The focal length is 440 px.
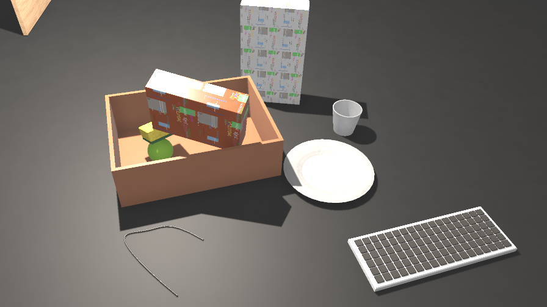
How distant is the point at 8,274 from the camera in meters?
0.898

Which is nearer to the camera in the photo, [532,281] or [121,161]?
[532,281]

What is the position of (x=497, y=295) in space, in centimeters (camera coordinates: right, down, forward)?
(46.4, 29.5, 91.1)

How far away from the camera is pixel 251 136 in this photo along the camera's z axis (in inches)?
49.33

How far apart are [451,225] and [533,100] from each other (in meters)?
0.716

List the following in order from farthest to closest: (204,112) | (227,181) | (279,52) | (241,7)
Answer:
(279,52) → (241,7) → (227,181) → (204,112)

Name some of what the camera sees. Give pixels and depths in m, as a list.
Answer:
- plate (328, 170): 1.160 m
- cup (345, 122): 1.233 m
- box (274, 47): 1.254 m
- keyboard (429, 247): 0.973 m

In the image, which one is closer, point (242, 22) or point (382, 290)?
point (382, 290)

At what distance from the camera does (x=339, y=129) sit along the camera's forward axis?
1263mm

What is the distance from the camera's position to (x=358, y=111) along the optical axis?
1.266 metres

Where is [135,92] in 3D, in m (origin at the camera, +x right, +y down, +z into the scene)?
(-0.371, -0.165, 1.186)

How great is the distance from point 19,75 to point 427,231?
4.363 ft

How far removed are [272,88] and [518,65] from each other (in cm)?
96.0

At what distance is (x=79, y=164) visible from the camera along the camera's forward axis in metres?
1.143

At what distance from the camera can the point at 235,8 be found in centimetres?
188.1

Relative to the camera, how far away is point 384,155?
1.222m

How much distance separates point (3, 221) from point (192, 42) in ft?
3.018

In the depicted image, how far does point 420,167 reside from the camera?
1.192 meters
